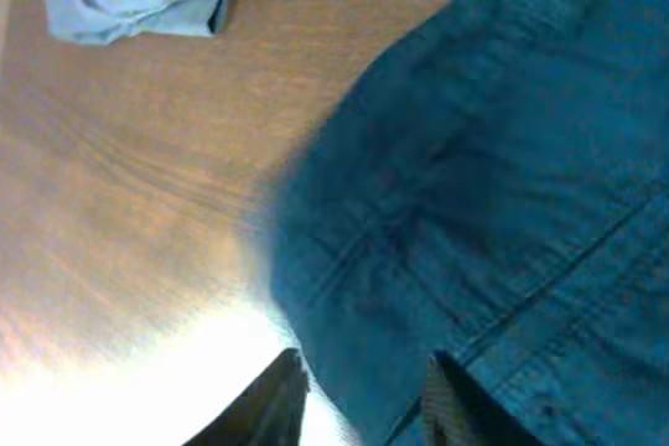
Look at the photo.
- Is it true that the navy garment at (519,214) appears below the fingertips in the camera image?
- No.
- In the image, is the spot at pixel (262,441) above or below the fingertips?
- Below.
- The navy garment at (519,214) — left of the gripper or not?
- No.
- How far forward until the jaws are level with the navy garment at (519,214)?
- About 7.8 centimeters.
